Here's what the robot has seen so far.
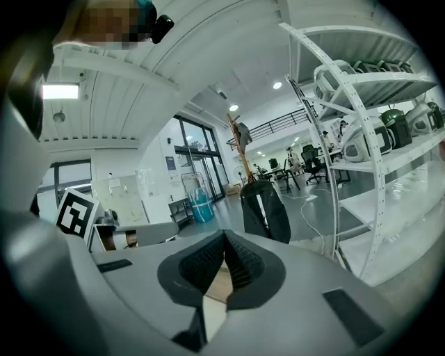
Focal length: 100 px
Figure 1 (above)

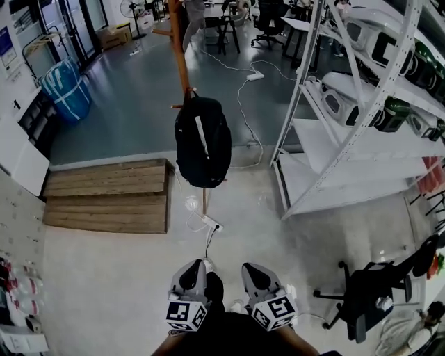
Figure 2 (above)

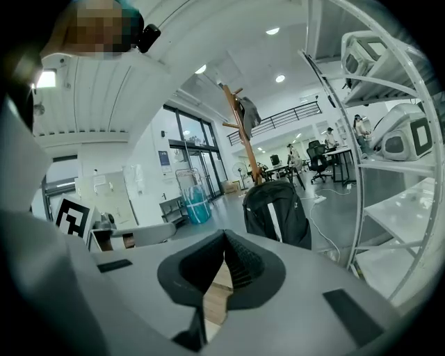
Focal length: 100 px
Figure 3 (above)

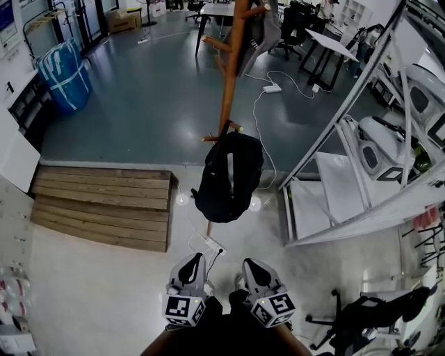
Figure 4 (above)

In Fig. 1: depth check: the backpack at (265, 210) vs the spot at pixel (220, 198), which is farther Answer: The spot at pixel (220, 198) is farther.
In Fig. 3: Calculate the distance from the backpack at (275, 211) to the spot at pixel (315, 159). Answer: I get 2.88 metres.
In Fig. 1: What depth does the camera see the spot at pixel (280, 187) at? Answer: Maybe 3.50 metres.
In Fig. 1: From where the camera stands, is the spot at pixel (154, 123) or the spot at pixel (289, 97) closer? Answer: The spot at pixel (154, 123) is the nearer one.
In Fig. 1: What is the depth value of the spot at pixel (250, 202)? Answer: Approximately 0.70 metres.
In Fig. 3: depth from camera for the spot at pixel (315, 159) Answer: Looks like 2.22 metres.
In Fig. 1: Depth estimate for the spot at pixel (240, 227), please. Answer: Around 1.90 metres.
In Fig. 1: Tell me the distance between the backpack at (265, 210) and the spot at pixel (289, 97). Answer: About 7.21 metres apart.
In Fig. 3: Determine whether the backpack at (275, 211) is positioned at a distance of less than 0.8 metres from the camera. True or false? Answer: True
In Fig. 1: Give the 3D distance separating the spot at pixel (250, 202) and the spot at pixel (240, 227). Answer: 1.43 metres or so.
